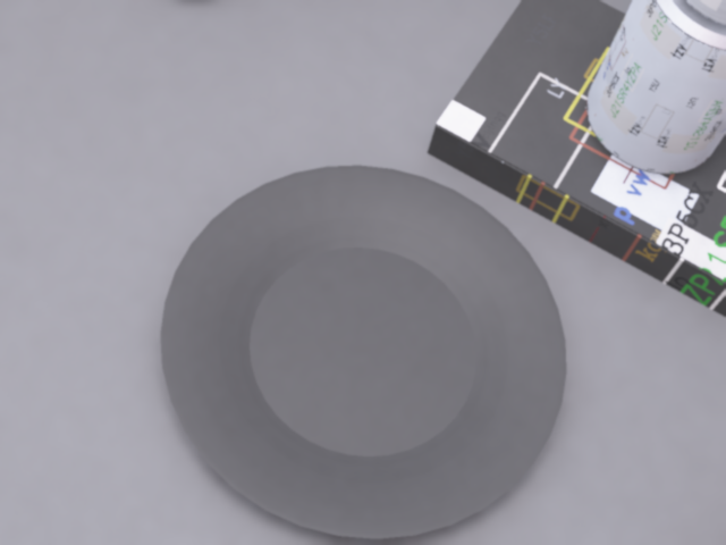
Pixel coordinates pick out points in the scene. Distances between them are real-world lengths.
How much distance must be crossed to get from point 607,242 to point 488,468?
0.487 feet

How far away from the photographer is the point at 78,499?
1.765 ft

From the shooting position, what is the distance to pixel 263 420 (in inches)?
22.02

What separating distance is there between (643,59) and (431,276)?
0.15m

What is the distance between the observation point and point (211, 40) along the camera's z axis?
2.197 ft

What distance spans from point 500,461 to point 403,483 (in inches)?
1.87

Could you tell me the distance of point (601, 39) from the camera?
670mm

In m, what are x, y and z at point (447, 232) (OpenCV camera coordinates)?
(0.044, -0.021, 0.616)

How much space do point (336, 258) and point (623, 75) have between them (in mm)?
170

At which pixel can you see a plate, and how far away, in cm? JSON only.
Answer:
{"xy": [363, 351], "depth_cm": 58.6}

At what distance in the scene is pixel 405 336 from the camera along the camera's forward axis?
593 millimetres

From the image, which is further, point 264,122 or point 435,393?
point 264,122

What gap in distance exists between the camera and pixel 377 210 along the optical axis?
617mm

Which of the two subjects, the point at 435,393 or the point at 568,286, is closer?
the point at 435,393

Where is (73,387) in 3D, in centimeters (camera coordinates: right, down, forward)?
(-13.7, 5.5, 56.3)

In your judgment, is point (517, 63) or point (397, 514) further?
point (517, 63)

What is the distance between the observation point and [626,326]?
61.6cm

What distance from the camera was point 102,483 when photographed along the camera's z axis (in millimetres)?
543
